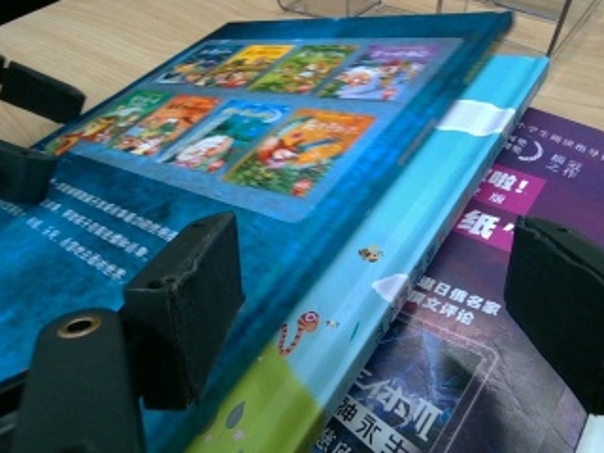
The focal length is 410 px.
At which pixel can you see the purple book, and how far away, in centimeters?
Answer: [563, 189], 15 cm
how far away is pixel [357, 323] from the camera in this shot
I need it in centimeters. Roughly is fine.
Answer: Approx. 11 cm.
